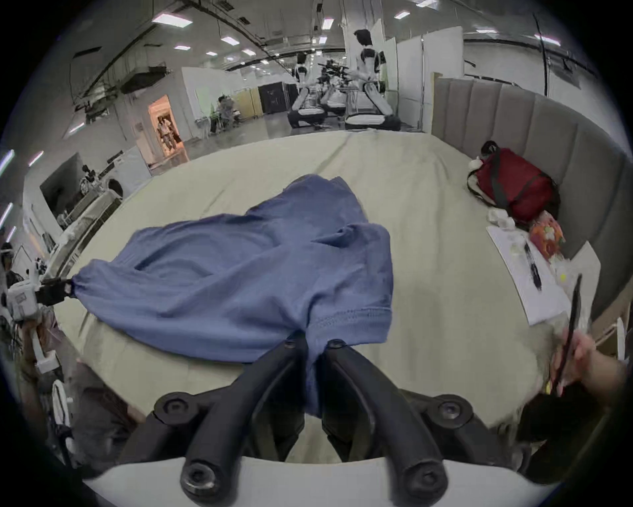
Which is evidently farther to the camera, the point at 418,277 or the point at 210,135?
the point at 210,135

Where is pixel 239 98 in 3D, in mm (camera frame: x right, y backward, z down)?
(-2960, -5240, -5953)

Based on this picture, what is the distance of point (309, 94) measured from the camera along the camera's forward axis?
2730 millimetres

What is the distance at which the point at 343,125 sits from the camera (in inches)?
113.61

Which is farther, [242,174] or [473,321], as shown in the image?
[242,174]

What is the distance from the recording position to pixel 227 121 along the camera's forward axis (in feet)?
15.73

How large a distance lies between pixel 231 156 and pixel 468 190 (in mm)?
948

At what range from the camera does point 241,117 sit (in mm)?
5781

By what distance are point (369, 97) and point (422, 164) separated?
82.49 inches

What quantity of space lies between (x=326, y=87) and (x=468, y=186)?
4.84 meters

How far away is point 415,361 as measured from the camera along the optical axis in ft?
0.53

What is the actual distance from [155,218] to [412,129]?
3566 millimetres

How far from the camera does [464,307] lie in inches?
7.41

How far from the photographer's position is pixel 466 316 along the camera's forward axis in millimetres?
179

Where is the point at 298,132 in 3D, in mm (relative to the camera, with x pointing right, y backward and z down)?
(-327, -2933, -2169)

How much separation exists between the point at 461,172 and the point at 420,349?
0.55m

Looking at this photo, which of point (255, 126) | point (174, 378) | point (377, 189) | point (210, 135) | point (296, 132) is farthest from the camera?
point (210, 135)

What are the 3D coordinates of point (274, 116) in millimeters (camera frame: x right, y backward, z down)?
(-1446, -5280, -4687)

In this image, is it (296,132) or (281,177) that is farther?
(296,132)

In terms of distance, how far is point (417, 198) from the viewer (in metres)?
0.35

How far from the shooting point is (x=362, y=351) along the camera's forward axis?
0.18 m

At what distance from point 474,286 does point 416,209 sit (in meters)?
0.18

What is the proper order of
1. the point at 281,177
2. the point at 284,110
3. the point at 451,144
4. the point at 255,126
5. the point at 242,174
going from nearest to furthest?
the point at 281,177
the point at 242,174
the point at 451,144
the point at 255,126
the point at 284,110
